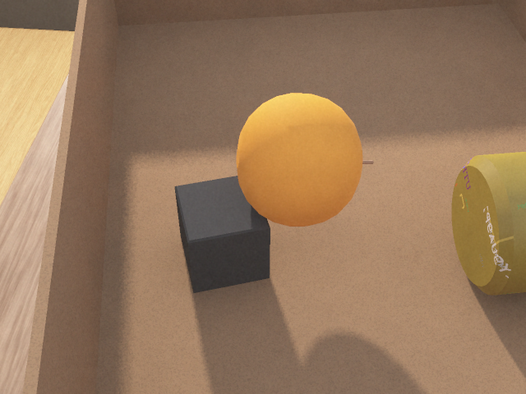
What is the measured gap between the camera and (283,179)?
388 millimetres

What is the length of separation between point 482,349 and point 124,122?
33.2 cm

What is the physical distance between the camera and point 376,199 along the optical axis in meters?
0.515

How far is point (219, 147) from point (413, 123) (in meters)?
0.163

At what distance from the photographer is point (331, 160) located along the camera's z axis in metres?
0.388

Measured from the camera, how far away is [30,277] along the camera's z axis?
0.467m

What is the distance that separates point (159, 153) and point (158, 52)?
145 millimetres

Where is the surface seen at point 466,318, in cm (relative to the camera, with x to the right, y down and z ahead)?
(12.9, 7.7, 43.9)

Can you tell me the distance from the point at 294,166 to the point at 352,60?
0.951ft

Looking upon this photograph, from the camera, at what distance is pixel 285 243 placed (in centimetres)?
48.4

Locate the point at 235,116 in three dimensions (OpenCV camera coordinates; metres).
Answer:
(-0.023, -0.067, 0.585)

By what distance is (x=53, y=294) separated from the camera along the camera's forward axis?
31.6cm

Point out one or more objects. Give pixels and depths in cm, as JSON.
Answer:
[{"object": "block", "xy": [222, 235], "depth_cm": 42.1}]

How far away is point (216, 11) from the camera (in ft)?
2.261

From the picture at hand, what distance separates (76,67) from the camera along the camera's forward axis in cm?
43.2

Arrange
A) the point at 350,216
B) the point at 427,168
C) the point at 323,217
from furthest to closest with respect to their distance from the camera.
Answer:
the point at 427,168
the point at 350,216
the point at 323,217

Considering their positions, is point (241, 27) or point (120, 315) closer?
point (120, 315)

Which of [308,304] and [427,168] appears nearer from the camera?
[308,304]
